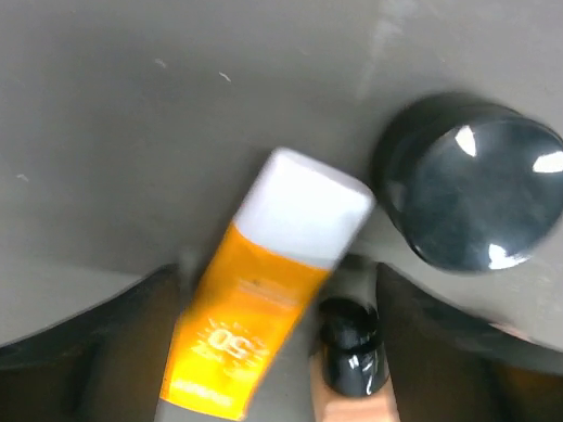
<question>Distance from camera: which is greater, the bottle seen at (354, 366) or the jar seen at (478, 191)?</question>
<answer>bottle</answer>
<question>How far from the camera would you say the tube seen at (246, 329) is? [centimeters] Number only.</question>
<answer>14</answer>
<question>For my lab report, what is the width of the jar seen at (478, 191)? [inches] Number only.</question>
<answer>2</answer>
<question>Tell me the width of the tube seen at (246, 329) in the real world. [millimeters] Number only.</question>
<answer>34</answer>
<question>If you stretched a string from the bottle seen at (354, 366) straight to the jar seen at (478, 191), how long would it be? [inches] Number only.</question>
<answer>3</answer>
